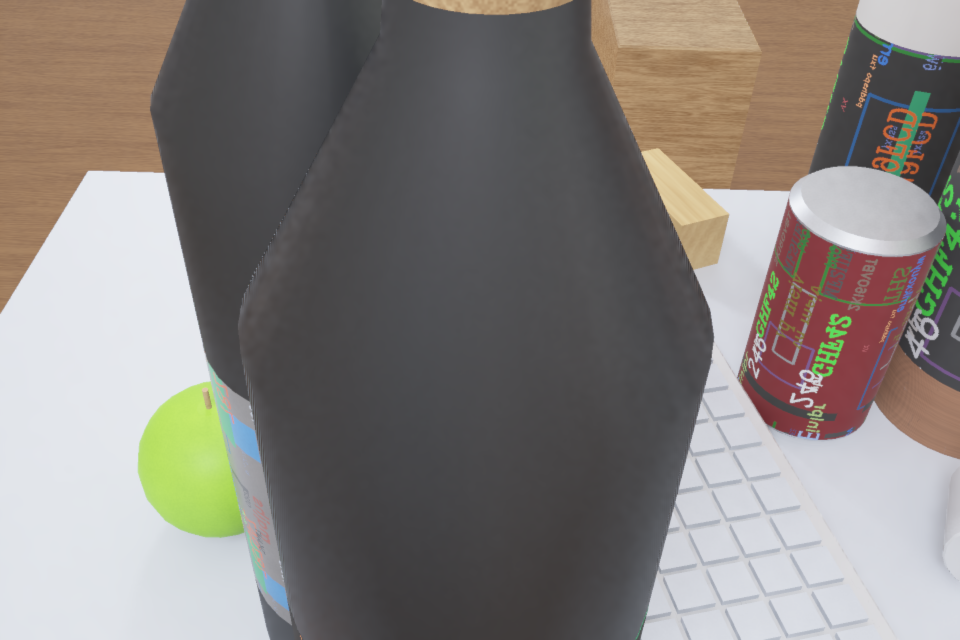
1. Please estimate how far the surface at 744,514 lies from the can at pixel 837,298. Round it.
Approximately 4 inches
2. Please estimate how far the surface at 797,184 lies from the surface at 258,495. Round it.
Approximately 11 inches
3. Please estimate how far the surface at 859,226 lies from the surface at 844,117. Round it.
Approximately 5 inches
4. Please estimate how far the surface at 539,62 lies from the surface at 859,232. Round it.
Approximately 12 inches
